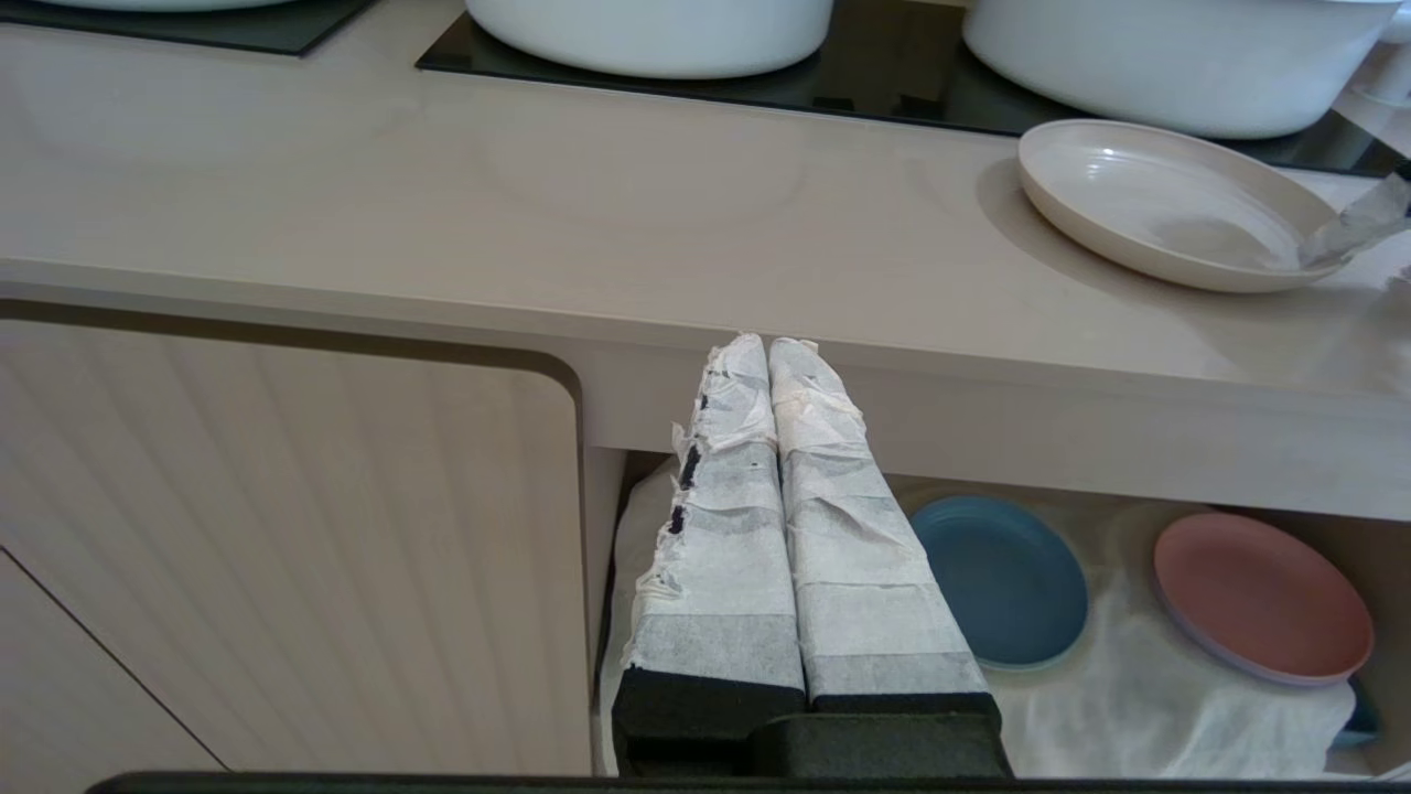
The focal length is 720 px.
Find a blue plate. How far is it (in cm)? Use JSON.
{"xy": [1001, 579], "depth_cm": 77.0}
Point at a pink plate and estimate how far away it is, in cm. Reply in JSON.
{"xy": [1262, 594], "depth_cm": 76.8}
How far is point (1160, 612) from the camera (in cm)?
74.9
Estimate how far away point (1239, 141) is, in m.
0.583
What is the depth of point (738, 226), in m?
0.415
